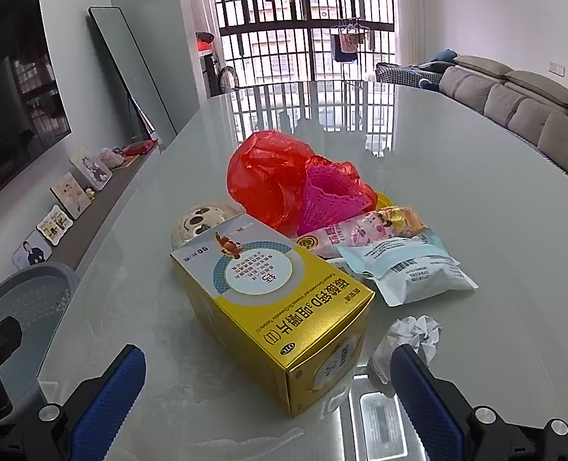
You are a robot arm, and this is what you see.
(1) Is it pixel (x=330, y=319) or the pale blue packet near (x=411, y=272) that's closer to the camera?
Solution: Comparing how far pixel (x=330, y=319) and the pale blue packet near (x=411, y=272) are from the camera, the nearer is pixel (x=330, y=319).
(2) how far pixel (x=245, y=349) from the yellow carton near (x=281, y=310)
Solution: The straight-line distance between pixel (x=245, y=349) and the yellow carton near (x=281, y=310) is 32 millimetres.
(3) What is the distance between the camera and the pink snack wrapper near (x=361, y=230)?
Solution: The distance from the camera to the pink snack wrapper near (x=361, y=230) is 259 millimetres.
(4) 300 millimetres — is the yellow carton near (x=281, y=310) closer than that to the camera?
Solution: yes
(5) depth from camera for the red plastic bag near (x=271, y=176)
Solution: In this image, the depth of the red plastic bag near (x=271, y=176) is roughly 272 millimetres.
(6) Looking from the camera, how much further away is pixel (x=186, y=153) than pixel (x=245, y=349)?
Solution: The distance from the camera to pixel (x=186, y=153) exceeds that to pixel (x=245, y=349) by 384 millimetres.
